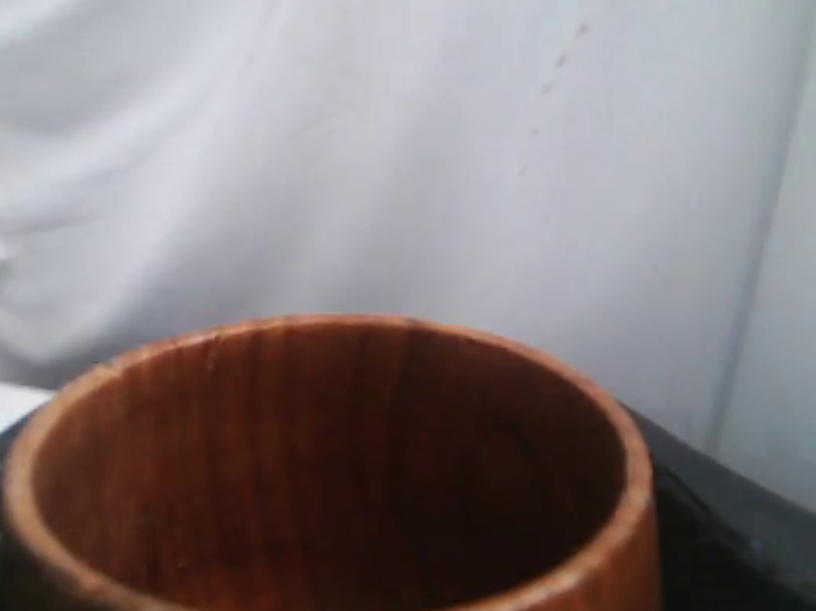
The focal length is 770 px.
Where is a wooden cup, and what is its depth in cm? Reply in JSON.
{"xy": [292, 500], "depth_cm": 12.8}
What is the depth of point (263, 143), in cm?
65.5
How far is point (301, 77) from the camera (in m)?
0.621
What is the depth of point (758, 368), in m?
0.541
